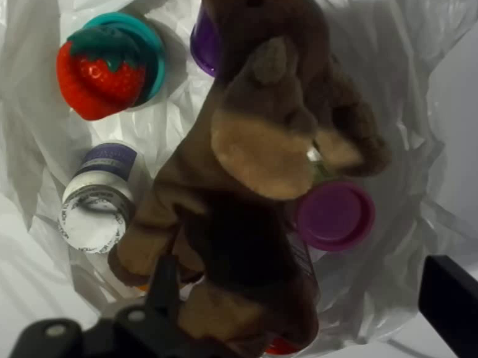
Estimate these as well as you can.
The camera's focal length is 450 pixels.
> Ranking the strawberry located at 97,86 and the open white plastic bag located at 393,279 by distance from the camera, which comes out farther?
open white plastic bag
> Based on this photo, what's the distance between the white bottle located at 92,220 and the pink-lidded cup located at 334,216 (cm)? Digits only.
15.3
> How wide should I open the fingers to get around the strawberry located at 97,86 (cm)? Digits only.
4.1
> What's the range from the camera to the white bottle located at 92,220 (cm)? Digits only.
26.1
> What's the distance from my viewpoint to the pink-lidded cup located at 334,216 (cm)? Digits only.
29.7
